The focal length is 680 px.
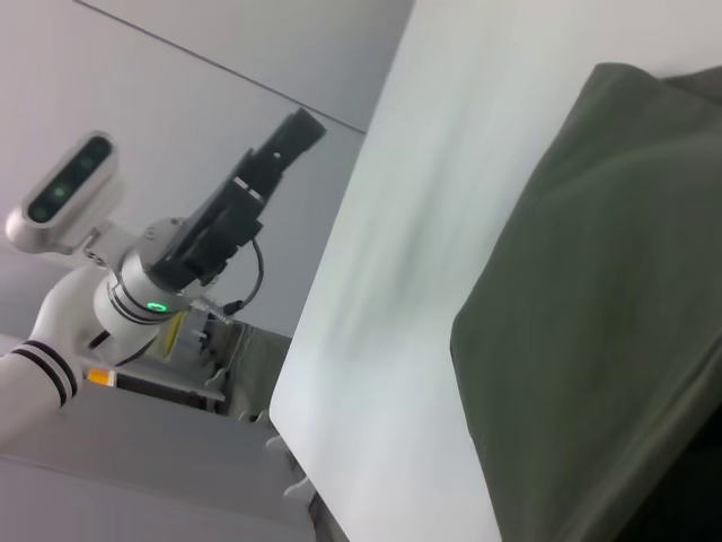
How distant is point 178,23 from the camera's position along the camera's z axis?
919mm

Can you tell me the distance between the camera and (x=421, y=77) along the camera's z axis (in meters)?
0.754

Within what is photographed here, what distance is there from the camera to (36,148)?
942mm

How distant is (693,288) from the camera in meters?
0.284

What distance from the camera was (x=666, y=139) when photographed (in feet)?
1.145

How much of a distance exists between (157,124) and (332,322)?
1.431ft

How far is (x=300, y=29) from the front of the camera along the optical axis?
95.1cm

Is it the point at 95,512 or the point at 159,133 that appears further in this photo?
the point at 95,512

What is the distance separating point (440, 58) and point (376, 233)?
194mm

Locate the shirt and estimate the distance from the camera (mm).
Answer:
[598,306], 323 mm

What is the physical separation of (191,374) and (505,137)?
13.409 ft

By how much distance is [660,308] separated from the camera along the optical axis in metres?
0.294

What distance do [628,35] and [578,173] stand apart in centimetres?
11.4

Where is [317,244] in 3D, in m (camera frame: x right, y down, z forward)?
(-0.081, -0.048, 1.116)

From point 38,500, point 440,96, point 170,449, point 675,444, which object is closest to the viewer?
point 675,444

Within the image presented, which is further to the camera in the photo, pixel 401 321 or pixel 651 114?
pixel 401 321

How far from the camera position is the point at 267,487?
2.591 metres

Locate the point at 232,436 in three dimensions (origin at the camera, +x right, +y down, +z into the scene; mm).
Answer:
(-571, 692, 2920)
